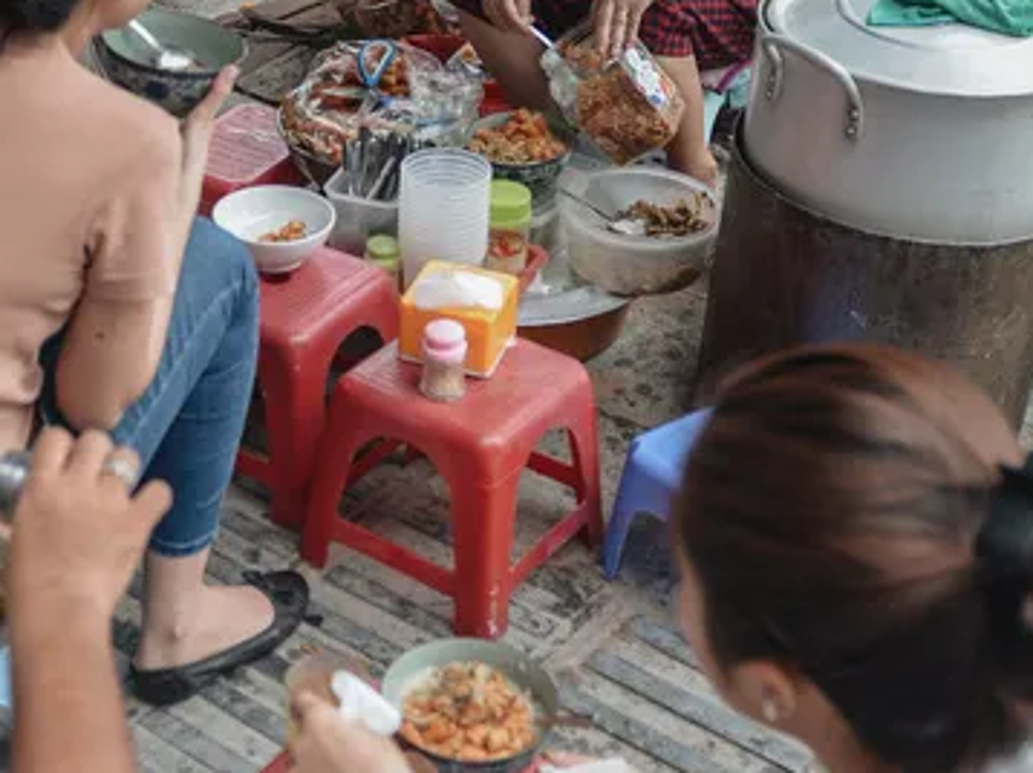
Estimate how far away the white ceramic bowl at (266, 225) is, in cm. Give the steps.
Edges: (212, 219), (335, 219)
True size: about 24.6 cm
Size in pixels = 335 - 212 = 123 px
Focal length: about 1700 px
Depth = focal length * true size / size in pixels = 1700 * 24.6 / 123 = 340.0 cm
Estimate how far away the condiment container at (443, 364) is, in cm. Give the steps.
Edges: (446, 318), (442, 401)
True size: about 14.5 cm
Size in pixels = sqrt((446 - 442)^2 + (401 - 318)^2) = 83 px
Depth = focal length * true size / size in pixels = 1700 * 14.5 / 83 = 297.0 cm
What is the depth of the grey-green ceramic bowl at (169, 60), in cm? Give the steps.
Edges: (100, 36), (207, 95)
True size: about 23.2 cm
Size in pixels = sqrt((207 - 100)^2 + (95 - 36)^2) = 122 px
Depth = focal length * true size / size in pixels = 1700 * 23.2 / 122 = 323.3 cm
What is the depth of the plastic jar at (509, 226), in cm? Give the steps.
Edges: (511, 179), (507, 272)
True size: about 19.4 cm
Size in pixels = sqrt((511 - 507)^2 + (272 - 179)^2) = 93 px
Depth = focal length * true size / size in pixels = 1700 * 19.4 / 93 = 354.6 cm
